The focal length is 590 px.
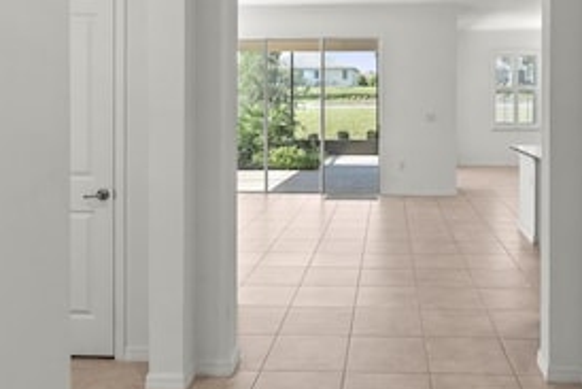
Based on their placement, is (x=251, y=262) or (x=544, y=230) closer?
(x=544, y=230)

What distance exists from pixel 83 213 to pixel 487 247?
3.86m

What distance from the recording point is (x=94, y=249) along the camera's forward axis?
144 inches

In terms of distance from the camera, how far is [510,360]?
337 cm

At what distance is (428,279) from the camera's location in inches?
192

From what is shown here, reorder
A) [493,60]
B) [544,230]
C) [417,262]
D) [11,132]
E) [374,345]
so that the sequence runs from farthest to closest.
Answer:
[493,60], [417,262], [374,345], [544,230], [11,132]

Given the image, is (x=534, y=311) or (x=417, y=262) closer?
(x=534, y=311)

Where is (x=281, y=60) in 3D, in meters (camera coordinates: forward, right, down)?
(8.79, -0.11, -2.06)

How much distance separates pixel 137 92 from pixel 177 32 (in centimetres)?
62

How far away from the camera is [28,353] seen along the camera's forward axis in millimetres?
1856

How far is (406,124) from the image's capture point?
28.0 feet

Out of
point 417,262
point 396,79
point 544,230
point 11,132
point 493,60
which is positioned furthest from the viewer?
point 493,60

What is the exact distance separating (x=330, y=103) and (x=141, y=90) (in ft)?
18.4

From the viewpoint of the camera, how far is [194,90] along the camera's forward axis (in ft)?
10.2

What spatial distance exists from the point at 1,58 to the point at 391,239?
5064mm

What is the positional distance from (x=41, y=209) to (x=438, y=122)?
23.9ft

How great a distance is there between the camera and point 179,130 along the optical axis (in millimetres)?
3033

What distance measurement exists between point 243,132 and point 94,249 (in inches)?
220

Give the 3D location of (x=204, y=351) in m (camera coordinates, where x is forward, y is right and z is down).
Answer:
(3.38, -0.42, 0.80)

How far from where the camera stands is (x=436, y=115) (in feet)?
27.6

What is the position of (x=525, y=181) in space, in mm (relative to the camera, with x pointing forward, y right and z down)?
(6069, 2527, -141)

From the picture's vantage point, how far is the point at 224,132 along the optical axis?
320cm

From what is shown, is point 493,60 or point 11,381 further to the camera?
point 493,60
